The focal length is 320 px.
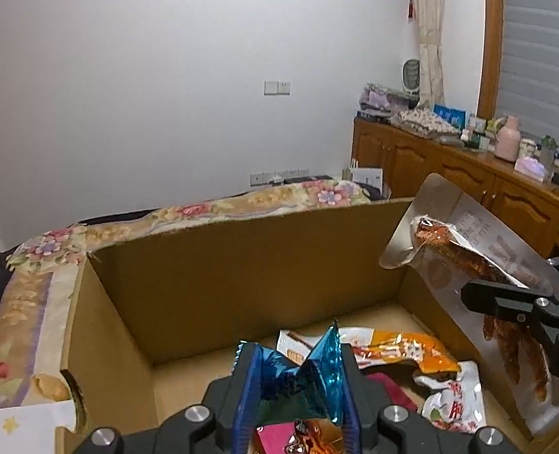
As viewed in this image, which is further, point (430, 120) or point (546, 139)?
point (430, 120)

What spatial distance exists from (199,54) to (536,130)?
1914 millimetres

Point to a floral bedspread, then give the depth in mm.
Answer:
[59, 238], 936 mm

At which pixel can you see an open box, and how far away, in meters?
(250, 259), 0.245 meters

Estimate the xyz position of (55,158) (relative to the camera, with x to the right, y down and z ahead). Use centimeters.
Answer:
(-129.8, -44.8, 148.3)

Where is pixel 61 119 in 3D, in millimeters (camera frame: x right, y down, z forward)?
(-1222, -651, 1408)

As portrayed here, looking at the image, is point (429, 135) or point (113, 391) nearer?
point (113, 391)

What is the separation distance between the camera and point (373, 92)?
6.359ft

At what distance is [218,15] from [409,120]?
124.8 cm

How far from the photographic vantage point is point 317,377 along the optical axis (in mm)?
99

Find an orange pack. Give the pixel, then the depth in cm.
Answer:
(410, 350), 24.3 cm

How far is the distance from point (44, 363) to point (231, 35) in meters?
1.79

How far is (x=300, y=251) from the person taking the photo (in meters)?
0.26

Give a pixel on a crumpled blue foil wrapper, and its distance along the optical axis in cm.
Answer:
(301, 374), 10.4 cm

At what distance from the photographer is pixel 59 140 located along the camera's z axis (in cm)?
145.1

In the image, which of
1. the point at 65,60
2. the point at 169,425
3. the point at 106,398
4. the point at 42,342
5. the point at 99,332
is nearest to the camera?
the point at 169,425

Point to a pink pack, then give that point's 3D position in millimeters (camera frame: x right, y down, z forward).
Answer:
[301, 451], at (12, 138, 160)

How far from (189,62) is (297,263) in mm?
1724

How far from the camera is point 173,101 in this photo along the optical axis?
1654mm

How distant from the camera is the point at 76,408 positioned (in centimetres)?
10.2

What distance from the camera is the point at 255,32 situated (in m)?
1.64

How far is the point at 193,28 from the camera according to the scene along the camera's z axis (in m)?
1.49
